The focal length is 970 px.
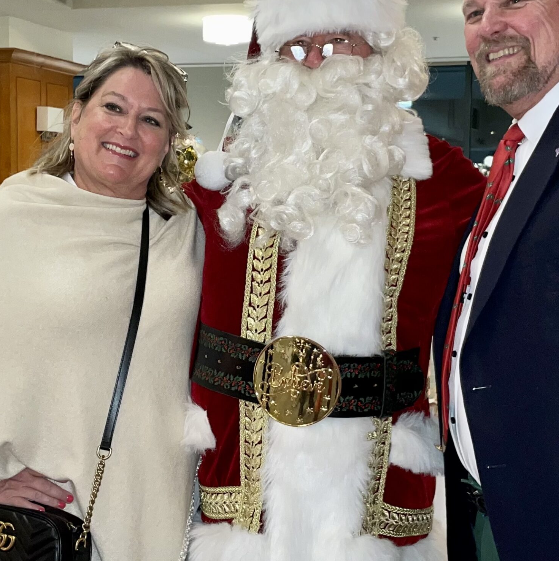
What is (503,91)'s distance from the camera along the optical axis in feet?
5.27

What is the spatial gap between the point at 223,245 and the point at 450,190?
47cm

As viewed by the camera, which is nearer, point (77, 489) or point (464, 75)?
point (77, 489)

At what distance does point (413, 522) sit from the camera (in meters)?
1.83

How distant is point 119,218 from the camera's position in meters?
1.90

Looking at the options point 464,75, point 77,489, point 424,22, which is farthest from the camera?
point 464,75

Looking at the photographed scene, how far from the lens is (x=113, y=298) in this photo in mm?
1805

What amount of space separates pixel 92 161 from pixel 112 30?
25.6 ft

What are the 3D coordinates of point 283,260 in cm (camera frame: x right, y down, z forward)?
(1, -4, 184)

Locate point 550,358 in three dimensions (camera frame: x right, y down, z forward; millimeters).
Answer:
(391, 112, 1377)

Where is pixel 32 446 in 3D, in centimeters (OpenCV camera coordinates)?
(-45, 31, 178)

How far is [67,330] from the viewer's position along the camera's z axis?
177 cm

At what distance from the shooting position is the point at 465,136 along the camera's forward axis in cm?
1189

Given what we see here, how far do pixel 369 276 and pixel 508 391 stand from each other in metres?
0.44

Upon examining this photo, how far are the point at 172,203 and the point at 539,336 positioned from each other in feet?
2.86

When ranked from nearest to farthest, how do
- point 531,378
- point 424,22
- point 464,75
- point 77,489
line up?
point 531,378 < point 77,489 < point 424,22 < point 464,75

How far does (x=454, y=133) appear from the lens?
12.0 m

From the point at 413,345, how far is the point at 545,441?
496mm

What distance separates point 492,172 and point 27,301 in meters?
0.87

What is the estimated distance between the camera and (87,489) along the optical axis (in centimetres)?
175

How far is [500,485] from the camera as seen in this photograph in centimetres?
142

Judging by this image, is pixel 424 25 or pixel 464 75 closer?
pixel 424 25
